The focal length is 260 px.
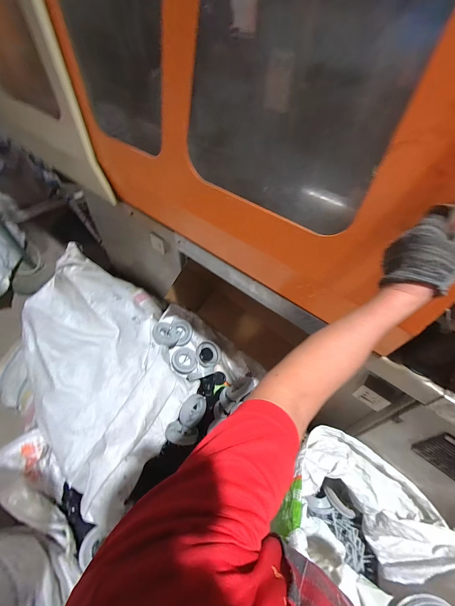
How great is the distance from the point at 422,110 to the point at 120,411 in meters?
1.197

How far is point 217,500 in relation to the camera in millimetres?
191

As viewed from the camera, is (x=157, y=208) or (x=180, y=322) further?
(x=180, y=322)

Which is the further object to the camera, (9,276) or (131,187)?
(9,276)

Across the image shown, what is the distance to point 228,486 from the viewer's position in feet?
0.664

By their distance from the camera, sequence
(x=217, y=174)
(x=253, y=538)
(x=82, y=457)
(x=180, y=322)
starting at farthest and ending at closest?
(x=180, y=322), (x=82, y=457), (x=217, y=174), (x=253, y=538)

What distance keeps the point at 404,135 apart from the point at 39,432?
1.460m

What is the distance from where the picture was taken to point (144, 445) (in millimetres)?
1056

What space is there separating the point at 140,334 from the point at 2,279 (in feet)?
3.780

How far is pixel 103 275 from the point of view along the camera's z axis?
1.214 meters

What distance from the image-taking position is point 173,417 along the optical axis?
1168 mm

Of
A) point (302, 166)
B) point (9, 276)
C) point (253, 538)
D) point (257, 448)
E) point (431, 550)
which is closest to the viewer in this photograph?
point (253, 538)

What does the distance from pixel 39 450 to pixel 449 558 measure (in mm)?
1436

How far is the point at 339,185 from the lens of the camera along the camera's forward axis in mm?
734

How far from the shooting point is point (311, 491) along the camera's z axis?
29.56 inches

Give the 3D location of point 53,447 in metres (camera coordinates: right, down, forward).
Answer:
(-0.725, 0.606, 1.078)

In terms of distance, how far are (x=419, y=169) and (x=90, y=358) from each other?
49.84 inches

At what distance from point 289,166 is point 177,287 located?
0.746 m

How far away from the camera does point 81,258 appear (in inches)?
43.83

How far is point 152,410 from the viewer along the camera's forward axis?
3.552 feet

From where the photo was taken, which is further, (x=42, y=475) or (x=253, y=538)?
(x=42, y=475)

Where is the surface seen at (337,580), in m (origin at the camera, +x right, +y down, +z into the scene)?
(0.292, 0.735, 0.684)

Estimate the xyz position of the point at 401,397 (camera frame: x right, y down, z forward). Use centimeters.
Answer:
(49.5, 26.7, 73.3)
